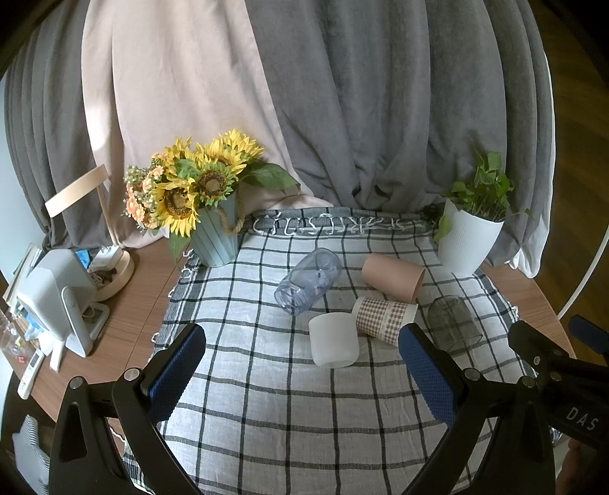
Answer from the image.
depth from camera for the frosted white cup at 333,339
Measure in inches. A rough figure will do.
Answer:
It's roughly 11in from the lens.
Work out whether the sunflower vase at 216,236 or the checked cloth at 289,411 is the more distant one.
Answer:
The sunflower vase lies farther out.
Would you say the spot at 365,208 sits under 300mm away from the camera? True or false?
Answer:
False
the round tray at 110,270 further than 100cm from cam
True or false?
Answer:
False
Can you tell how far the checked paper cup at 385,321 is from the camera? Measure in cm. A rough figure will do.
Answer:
Close to 30cm.
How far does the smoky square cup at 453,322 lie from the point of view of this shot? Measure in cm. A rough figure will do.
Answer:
34cm.
